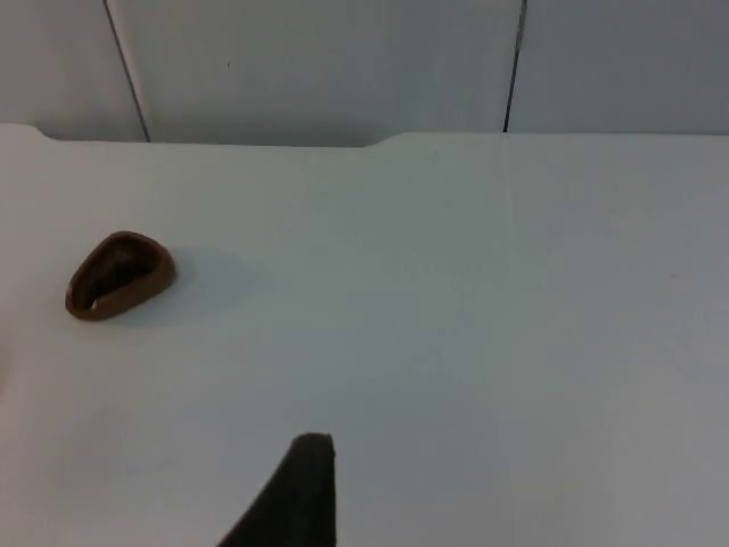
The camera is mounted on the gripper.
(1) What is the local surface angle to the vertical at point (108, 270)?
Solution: approximately 53°
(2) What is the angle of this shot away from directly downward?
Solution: approximately 43°
